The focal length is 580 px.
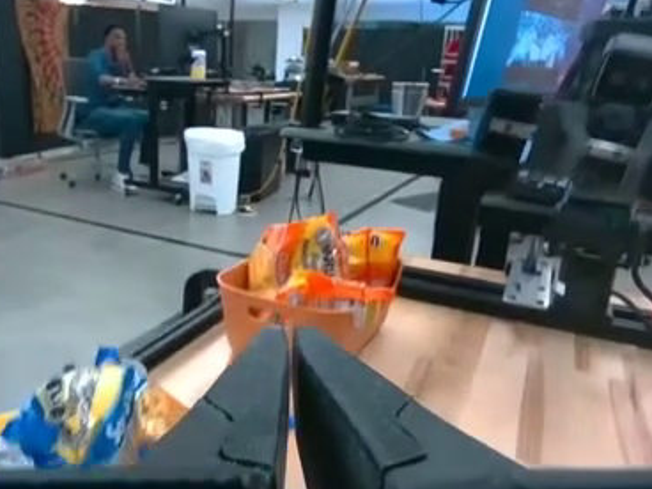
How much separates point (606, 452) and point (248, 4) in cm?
537.1

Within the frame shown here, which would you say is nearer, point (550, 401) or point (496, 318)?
point (550, 401)

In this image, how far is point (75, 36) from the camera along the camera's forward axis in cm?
519.4

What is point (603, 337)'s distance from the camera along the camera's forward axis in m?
0.693

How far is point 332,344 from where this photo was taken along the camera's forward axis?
3.83 inches

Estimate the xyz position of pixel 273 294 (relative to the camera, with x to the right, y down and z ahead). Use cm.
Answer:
(-5.3, 4.9, 56.3)

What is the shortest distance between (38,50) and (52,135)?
0.845 meters

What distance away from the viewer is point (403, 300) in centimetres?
74.4

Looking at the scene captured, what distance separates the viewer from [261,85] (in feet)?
16.244

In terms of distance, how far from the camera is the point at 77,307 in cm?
260.8

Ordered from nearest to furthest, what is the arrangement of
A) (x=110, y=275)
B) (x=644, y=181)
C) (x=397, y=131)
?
(x=644, y=181), (x=397, y=131), (x=110, y=275)

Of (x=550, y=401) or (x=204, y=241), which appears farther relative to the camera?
(x=204, y=241)

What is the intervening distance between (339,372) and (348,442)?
16 mm

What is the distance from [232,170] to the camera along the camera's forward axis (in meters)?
4.263

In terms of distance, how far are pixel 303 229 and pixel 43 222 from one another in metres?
3.858

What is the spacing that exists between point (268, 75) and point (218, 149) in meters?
1.346

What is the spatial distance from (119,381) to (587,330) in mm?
563

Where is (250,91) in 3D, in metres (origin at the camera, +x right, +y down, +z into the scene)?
(-0.632, -1.267, 4.714)

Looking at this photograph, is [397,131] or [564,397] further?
[397,131]

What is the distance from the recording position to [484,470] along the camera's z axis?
5.8 centimetres

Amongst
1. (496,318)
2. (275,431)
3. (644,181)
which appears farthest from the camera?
(496,318)

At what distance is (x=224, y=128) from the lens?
4.652m

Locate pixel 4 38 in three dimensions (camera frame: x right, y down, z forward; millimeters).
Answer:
(-2919, -1890, 4838)
